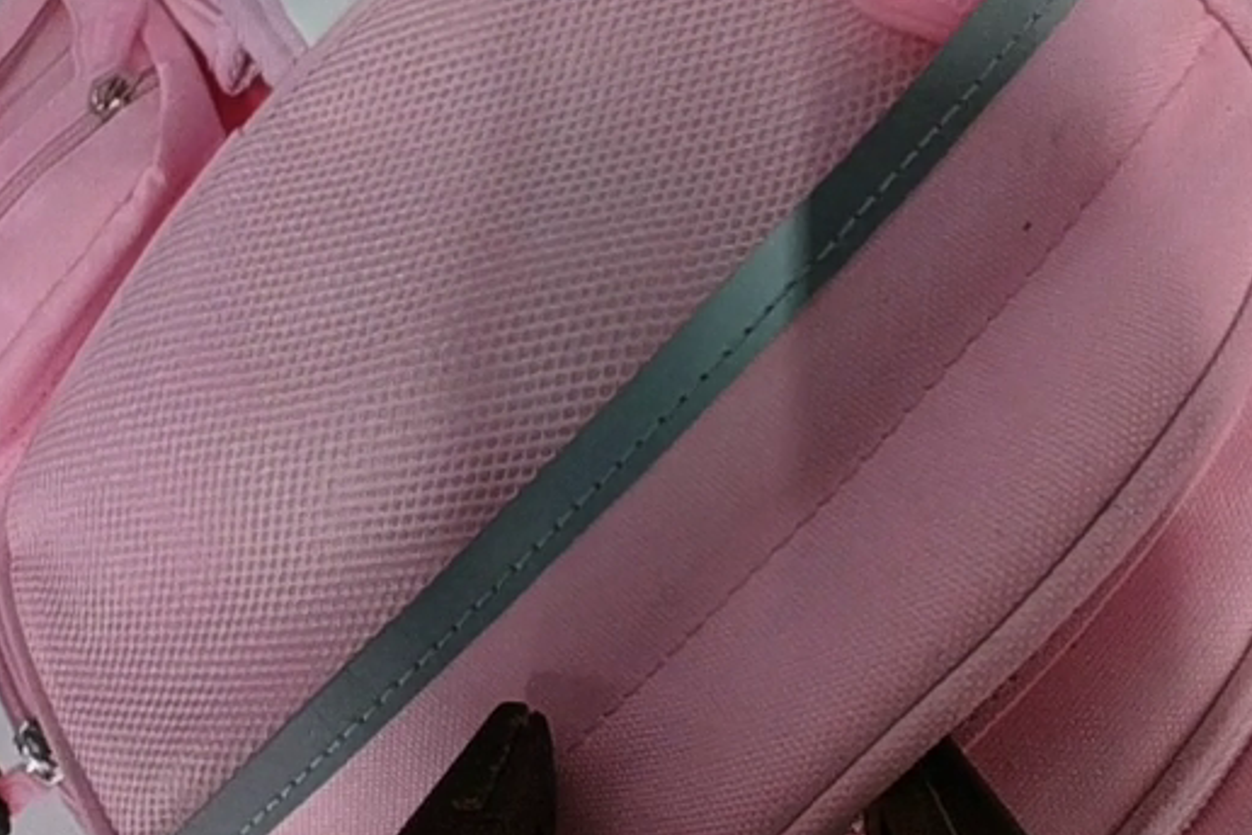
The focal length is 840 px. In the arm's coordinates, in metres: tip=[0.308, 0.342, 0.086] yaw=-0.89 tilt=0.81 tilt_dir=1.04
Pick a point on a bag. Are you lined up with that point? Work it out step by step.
Bag: at (828, 324)
Spot straight below the gripper: (736, 733)
Error right in the picture ~ 0.014 m
Error up in the picture ~ 0.049 m
Picture right, in the arm's axes = (cos(yaw), sin(yaw)) = (cos(-0.89), sin(-0.89)) = (0.629, -0.777)
Picture up, in the arm's axes = (-sin(yaw), cos(yaw)) = (0.777, 0.629)
Move = error right * picture right + error up * picture up = 0.014 * (0.629, -0.777) + 0.049 * (0.777, 0.629) = (0.047, 0.020) m
Target = tip + move = (0.308, 0.342) + (0.047, 0.020) = (0.355, 0.362) m
Distance to move = sqrt(0.047**2 + 0.020**2) = 0.051 m
Lined up (within 0.02 m)? 0.051 >= 0.02, so no
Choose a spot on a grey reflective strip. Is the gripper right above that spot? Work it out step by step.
Grey reflective strip: at (1017, 15)
Spot straight below the gripper: (736, 733)
Error right in the picture ~ 0.041 m
Error up in the picture ~ 0.089 m
Picture right, in the arm's axes = (cos(yaw), sin(yaw)) = (cos(-0.89), sin(-0.89)) = (0.629, -0.777)
Picture up, in the arm's axes = (-sin(yaw), cos(yaw)) = (0.777, 0.629)
Move = error right * picture right + error up * picture up = 0.041 * (0.629, -0.777) + 0.089 * (0.777, 0.629) = (0.095, 0.024) m
Target = tip + move = (0.308, 0.342) + (0.095, 0.024) = (0.403, 0.366) m
Distance to move = sqrt(0.095**2 + 0.024**2) = 0.098 m
Lined up (within 0.02 m)? 0.098 >= 0.02, so no
